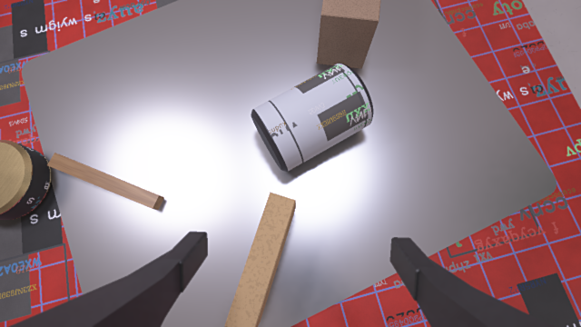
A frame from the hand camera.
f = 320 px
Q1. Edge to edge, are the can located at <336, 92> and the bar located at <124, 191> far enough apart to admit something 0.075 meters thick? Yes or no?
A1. Yes.

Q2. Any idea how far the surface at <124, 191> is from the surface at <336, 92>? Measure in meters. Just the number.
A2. 0.249

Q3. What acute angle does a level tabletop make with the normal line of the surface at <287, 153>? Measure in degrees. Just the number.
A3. 41

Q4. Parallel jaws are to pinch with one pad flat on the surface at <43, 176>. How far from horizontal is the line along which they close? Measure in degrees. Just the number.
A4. 0

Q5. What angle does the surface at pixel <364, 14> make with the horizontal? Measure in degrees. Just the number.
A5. 2

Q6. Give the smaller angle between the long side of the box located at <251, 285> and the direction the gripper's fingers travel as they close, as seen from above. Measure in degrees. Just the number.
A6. 74

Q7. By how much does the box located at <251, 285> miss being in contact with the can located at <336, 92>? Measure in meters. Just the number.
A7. 0.028

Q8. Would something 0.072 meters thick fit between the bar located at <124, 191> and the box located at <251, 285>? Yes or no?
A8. Yes.

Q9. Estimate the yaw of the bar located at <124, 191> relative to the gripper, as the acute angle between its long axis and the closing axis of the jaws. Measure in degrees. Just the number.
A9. 20

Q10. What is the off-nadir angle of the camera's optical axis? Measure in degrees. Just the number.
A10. 14

